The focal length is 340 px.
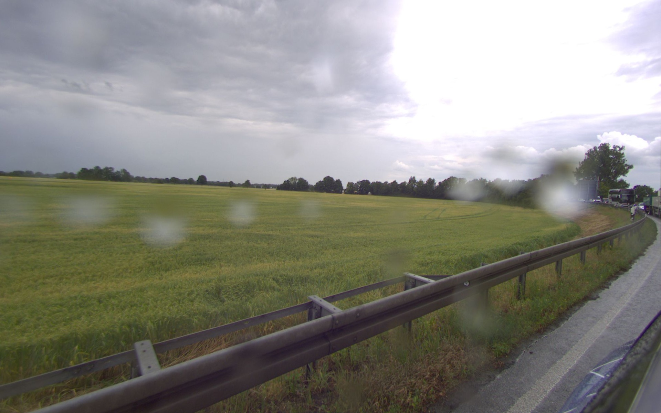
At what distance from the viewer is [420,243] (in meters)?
17.6

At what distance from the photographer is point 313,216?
34.8 m

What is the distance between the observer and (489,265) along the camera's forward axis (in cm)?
1227

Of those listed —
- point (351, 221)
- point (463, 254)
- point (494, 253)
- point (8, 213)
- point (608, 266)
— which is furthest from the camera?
point (351, 221)

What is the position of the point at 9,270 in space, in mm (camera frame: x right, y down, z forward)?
(-8371, 1727, 9032)

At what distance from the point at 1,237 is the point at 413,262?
15824mm

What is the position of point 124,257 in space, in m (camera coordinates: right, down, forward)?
(-6.46, 1.71, 10.96)

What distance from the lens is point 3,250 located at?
11518 mm

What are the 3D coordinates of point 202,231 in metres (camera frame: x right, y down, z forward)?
(-6.86, 1.54, 19.05)

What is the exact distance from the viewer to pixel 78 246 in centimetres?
1282

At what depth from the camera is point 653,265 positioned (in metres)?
8.35

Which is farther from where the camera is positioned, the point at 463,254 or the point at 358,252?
the point at 358,252

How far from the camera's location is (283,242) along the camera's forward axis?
630 inches

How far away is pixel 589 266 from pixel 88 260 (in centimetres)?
1345

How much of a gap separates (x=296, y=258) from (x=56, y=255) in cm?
770

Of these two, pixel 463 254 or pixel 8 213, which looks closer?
pixel 463 254

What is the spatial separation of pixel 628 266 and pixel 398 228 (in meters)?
19.2

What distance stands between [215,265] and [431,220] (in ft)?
104

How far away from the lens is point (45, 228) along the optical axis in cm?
1708

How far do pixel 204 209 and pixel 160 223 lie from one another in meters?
14.1

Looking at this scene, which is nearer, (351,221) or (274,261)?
(274,261)

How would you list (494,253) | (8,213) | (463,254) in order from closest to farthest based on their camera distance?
(463,254) < (494,253) < (8,213)

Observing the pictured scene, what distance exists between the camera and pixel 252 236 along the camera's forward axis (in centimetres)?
1787
